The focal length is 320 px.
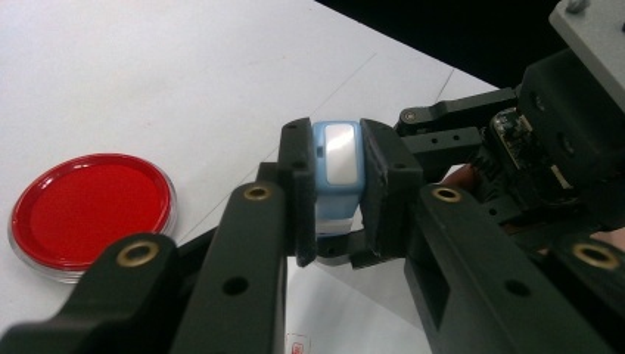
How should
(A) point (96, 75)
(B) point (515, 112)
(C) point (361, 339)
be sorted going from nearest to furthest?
(B) point (515, 112)
(C) point (361, 339)
(A) point (96, 75)

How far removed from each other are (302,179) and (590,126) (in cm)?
9.2

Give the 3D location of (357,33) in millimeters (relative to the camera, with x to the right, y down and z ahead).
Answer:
(59, -188, 417)

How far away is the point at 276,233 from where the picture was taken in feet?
0.215

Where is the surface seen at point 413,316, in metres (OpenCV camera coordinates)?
(0.062, 0.085, 0.195)

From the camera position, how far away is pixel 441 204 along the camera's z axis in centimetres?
7.5

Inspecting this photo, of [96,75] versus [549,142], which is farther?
[96,75]

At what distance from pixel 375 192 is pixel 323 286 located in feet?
0.394

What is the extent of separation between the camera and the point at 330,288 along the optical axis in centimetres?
19.4

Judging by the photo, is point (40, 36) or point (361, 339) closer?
point (361, 339)

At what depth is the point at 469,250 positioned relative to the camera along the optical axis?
0.197 feet

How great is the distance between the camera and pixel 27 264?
16.2cm

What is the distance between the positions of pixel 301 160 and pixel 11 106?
9.77 inches

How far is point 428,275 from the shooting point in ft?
0.261

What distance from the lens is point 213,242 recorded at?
0.206 feet

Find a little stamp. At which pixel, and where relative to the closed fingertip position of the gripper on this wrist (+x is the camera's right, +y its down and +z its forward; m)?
[338,173], offset (0.003, 0.003, -0.007)

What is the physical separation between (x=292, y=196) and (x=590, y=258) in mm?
65

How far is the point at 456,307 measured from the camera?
0.060m
